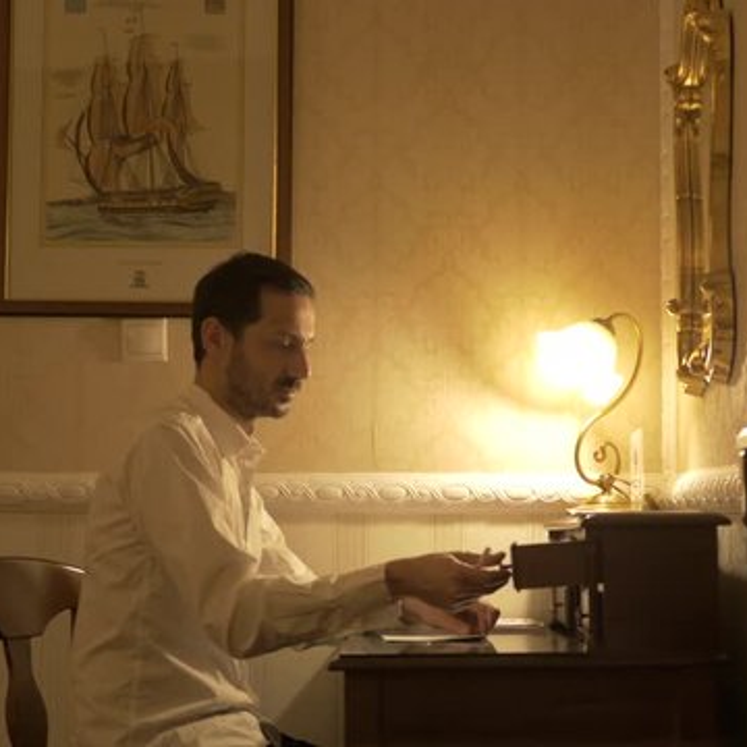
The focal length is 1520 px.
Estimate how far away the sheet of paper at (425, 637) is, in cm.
299.5
